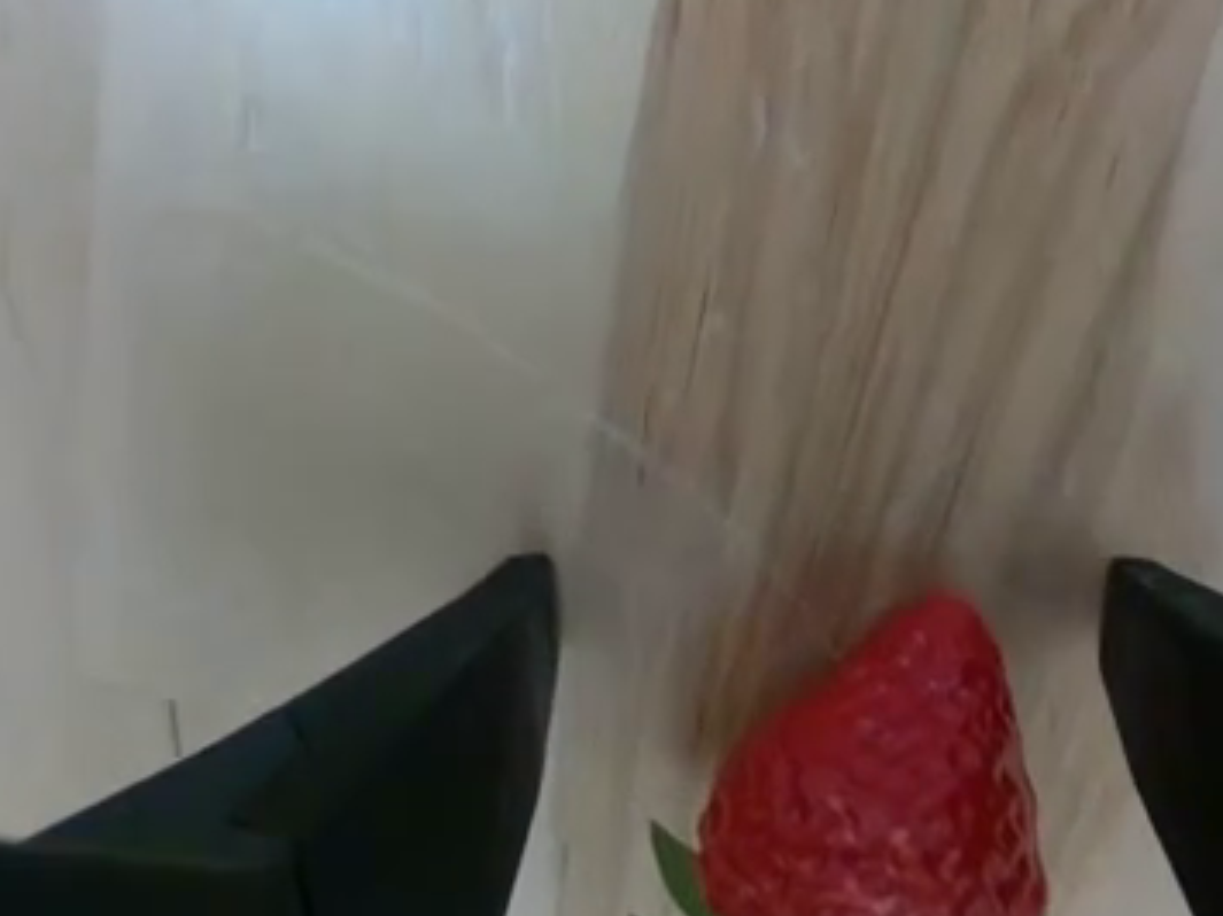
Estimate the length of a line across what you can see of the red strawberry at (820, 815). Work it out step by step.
Actual size ≈ 3.2 cm
Endpoints: (700, 831), (1031, 787)
Apparent size = √((1031 - 700)² + (831 - 787)²) = 334 px
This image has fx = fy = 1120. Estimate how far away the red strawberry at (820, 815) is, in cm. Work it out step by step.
Distance = focal length × actual size / apparent size = 1120 × 3.2 / 334 = 10.7 cm
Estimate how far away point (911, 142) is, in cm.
9.0
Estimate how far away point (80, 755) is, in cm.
11.1
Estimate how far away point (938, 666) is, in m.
0.102
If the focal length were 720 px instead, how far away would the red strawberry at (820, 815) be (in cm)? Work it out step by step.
Distance = focal length × actual size / apparent size = 720 × 3.2 / 334 = 6.9 cm
